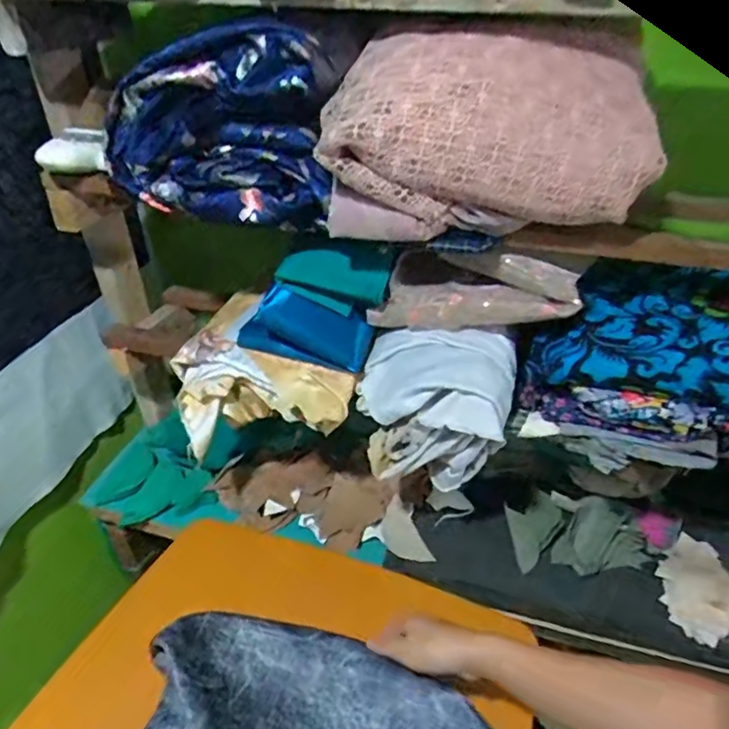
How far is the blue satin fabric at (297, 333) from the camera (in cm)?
71.8
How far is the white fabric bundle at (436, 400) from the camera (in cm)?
71.6
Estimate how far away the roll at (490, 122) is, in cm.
58.5
